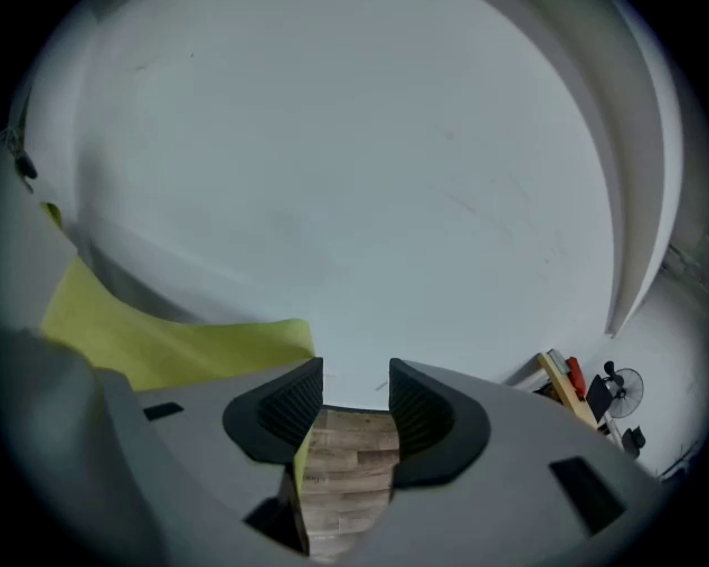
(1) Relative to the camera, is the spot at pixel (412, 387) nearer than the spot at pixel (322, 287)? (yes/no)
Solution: yes
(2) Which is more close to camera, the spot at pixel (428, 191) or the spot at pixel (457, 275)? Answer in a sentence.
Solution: When the spot at pixel (428, 191) and the spot at pixel (457, 275) are compared by distance to the camera, the closer is the spot at pixel (428, 191).
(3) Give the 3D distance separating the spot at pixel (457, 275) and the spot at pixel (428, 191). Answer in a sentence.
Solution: The estimated distance from the spot at pixel (428, 191) to the spot at pixel (457, 275) is 16.7 cm.
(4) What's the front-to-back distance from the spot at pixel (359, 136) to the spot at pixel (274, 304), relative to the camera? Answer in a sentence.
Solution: The additional distance from the camera to the spot at pixel (274, 304), beyond the spot at pixel (359, 136), is 15.6 cm.
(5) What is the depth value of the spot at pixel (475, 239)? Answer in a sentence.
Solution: The distance between the lens and the spot at pixel (475, 239) is 24.4 cm.
